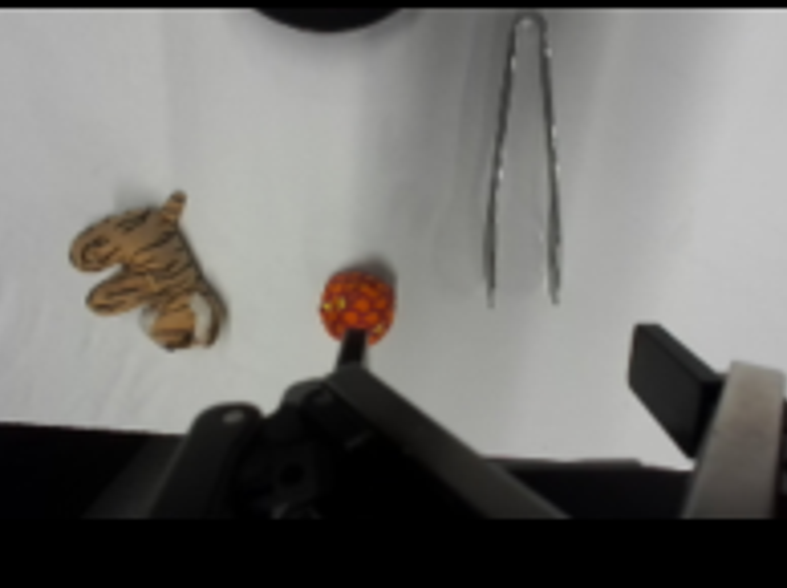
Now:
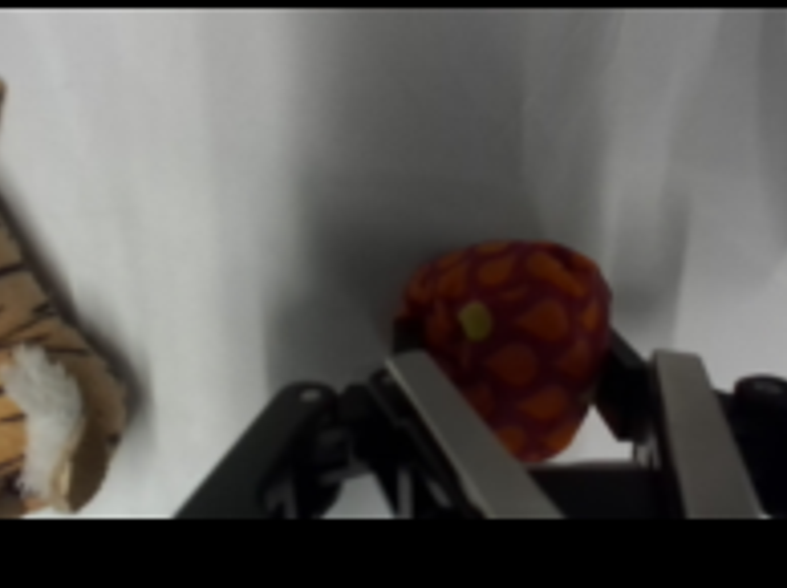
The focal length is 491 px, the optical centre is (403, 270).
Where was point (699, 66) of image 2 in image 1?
[441, 211]
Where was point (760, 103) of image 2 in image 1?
[465, 226]
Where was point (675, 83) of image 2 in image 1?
[432, 216]
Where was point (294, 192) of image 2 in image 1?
[286, 242]
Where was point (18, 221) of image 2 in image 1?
[185, 243]
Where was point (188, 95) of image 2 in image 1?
[250, 206]
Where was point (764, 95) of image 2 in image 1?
[467, 223]
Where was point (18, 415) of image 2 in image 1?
[192, 313]
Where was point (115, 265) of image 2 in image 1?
[219, 262]
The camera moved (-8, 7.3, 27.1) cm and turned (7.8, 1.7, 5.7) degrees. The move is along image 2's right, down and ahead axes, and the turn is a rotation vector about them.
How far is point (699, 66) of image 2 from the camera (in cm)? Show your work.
Match in image 1: (441, 211)
Lens distortion: small
Without the rotation = (441, 211) rotated by (-7.8, -1.7, -5.7) degrees = (423, 275)
Disparity in x = 423 − 699 = -276 px
Pixels from centre = 423 − 403 = 20 px
Depth = (focal length × move right − pixels from centre × move ahead) ÷ disparity = (491 × (-8) − 20 × 27.1) ÷ (-276) = (-3928 − 542) ÷ (-276) = -4470 ÷ (-276) = 16.2 cm
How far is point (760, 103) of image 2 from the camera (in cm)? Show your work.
Match in image 1: (465, 226)
Lens distortion: small
Without the rotation = (465, 226) rotated by (-7.8, -1.7, -5.7) degrees = (449, 288)
Disparity in x = 449 − 760 = -311 px
Pixels from centre = 449 − 403 = 46 px
Depth = (focal length × move right − pixels from centre × move ahead) ÷ disparity = (491 × (-8) − 46 × 27.1) ÷ (-311) = (-3928 − 1246.6) ÷ (-311) = -5174.6 ÷ (-311) = 16.6 cm
